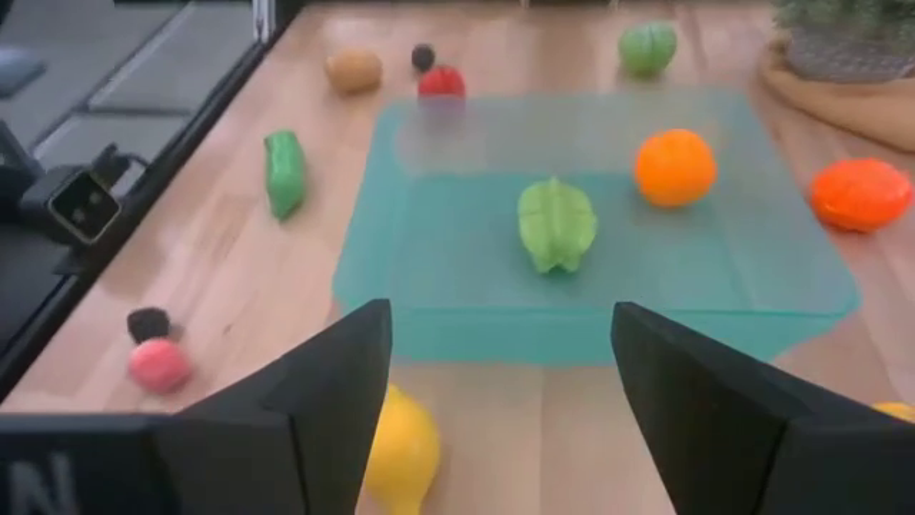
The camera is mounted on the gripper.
Input: would 20 centimeters of forward travel leave the gripper short of the tan cloth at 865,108
Reply YES or NO.
Output: YES
Input: Does reaching the round orange fruit at 675,159 mean moving the hand left or right?
Output: Right
Input: How far do the fingertips need to slide left or right to match up with the tan cloth (centimetres)?
Output: 32.0 centimeters to the right
Input: In the hand cam, gripper up or down to aim squarely at the tan cloth?
Output: Up
Input: How far must the end effector move forward until its tips are level with the round orange fruit at 675,159 (centimetres)?
Output: 22.1 centimeters
